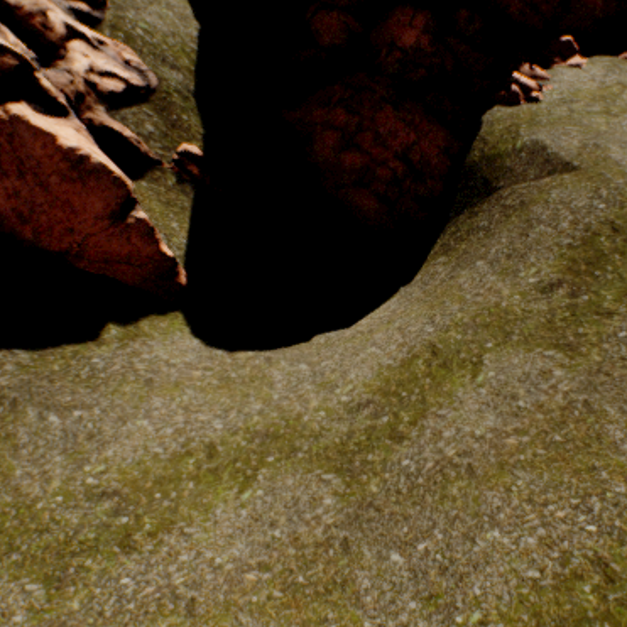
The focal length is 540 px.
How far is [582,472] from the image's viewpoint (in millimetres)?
5175

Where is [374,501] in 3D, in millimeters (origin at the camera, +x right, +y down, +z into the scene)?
(695, 2033, 5825)

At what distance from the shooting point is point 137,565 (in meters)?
5.90

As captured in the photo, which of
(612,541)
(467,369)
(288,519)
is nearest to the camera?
(612,541)

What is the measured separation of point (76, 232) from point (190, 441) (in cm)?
380

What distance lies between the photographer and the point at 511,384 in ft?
20.0

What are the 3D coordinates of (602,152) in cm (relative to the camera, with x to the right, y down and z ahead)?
(448, -248, 774)

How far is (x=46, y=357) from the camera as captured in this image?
8175mm

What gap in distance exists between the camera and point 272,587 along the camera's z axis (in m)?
5.44

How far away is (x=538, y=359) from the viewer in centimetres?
621

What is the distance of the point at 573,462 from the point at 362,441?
7.90 ft

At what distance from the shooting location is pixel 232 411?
7.35 metres

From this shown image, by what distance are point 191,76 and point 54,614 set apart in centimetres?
910

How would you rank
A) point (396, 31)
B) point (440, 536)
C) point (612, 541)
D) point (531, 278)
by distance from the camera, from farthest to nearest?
point (396, 31) > point (531, 278) > point (440, 536) > point (612, 541)

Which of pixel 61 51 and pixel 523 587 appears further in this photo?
pixel 61 51

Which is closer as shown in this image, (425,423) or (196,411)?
(425,423)

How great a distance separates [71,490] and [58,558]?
817mm

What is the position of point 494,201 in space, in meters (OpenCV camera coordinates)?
(3.01, -1.83, 8.52)

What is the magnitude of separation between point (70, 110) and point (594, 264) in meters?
8.09

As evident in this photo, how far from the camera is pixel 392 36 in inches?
415

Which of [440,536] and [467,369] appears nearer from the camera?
[440,536]

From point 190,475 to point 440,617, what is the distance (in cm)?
325

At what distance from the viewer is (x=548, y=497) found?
5.12m
